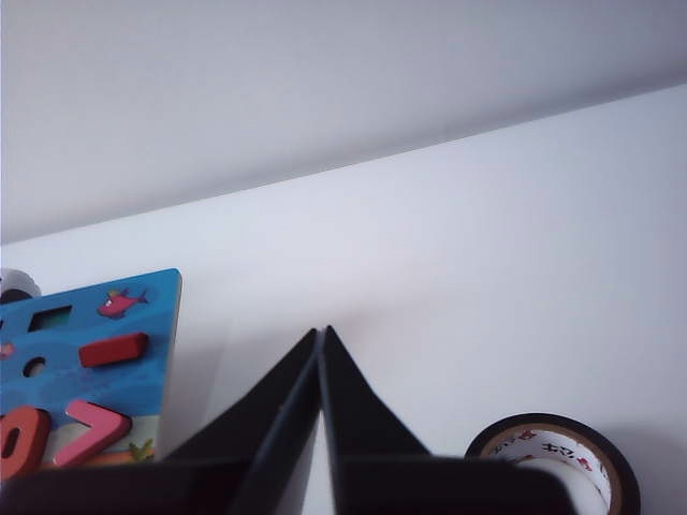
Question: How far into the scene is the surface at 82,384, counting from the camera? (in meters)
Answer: about 0.269 meters

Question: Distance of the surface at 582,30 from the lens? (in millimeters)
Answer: about 511 millimeters

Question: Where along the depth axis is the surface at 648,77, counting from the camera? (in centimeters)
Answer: about 54.2 centimeters

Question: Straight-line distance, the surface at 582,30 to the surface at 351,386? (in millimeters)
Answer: about 553 millimeters

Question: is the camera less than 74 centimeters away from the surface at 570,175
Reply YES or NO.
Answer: YES

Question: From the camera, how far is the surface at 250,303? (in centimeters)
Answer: about 38.2 centimeters

